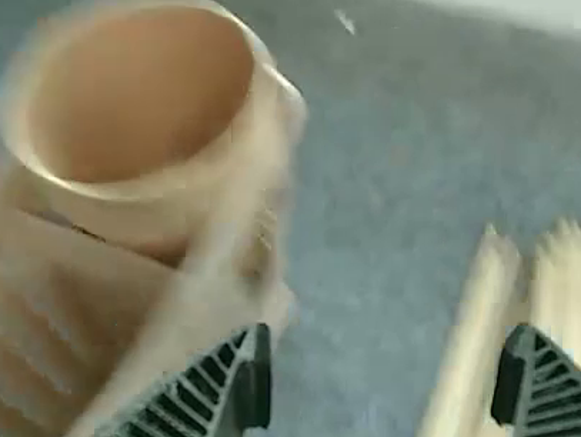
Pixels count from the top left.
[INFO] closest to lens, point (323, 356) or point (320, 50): point (323, 356)
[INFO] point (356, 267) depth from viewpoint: 13.7 inches
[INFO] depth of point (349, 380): 12.4 inches
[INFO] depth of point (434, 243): 14.0 inches
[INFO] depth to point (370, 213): 14.4 inches
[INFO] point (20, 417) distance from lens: 10.5 inches
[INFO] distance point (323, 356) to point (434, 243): 3.6 inches
